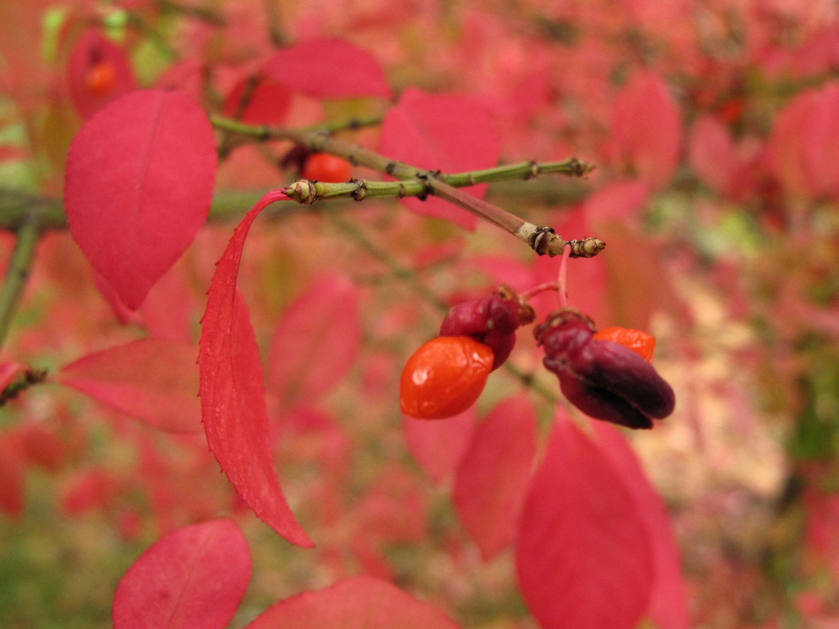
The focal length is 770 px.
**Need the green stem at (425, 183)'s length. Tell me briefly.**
1.2 inches, roughly.

